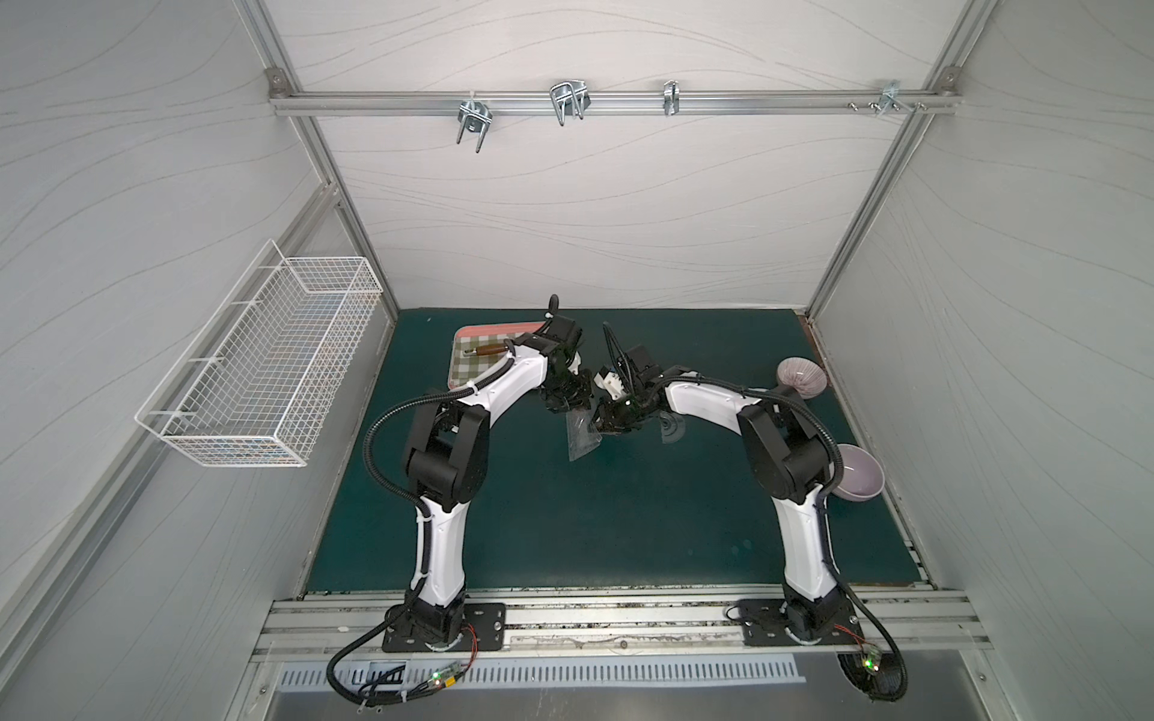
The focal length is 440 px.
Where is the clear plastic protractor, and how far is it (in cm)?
(672, 426), 101.2 cm
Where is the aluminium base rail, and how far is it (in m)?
(321, 628), 0.759 m
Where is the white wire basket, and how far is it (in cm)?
(256, 382), 69.3 cm
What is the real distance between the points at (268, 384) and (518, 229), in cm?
61.1
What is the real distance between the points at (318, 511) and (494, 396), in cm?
57.1
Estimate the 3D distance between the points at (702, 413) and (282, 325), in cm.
72.7
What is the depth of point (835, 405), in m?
1.06
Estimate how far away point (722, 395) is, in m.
0.65
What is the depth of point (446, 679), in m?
0.69
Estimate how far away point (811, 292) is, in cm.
122.9
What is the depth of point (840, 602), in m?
0.67
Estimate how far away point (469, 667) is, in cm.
71.4
